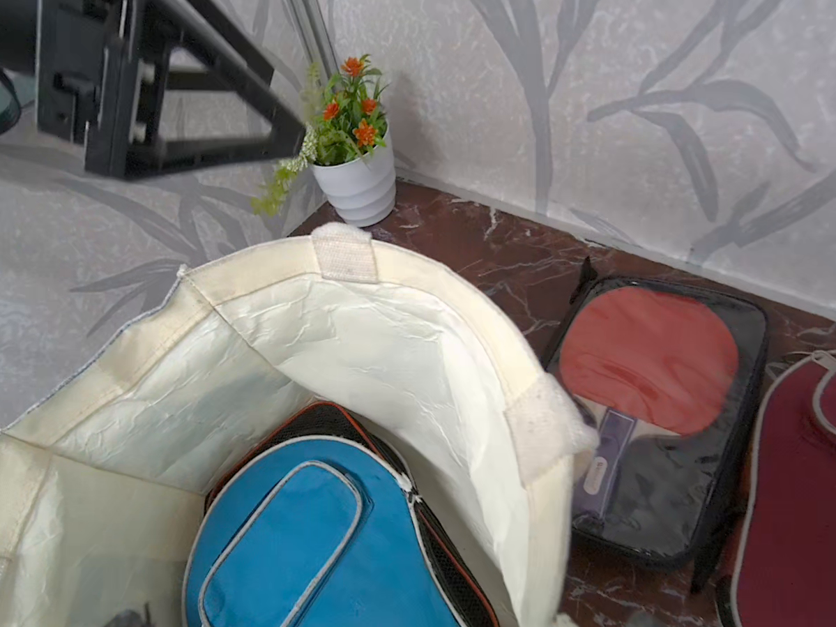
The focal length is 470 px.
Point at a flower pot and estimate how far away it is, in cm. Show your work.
Pixel: (358, 184)
Edges: (329, 201), (394, 171)
Apparent size = √((394 - 329)² + (201 - 171)²) = 72 px
Real size ≈ 10.4 cm
Depth = focal length · real size / apparent size = 470 · 10.4 / 72 = 67.9 cm
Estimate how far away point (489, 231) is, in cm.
65.9
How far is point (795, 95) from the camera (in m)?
0.394
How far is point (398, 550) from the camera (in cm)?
35.1
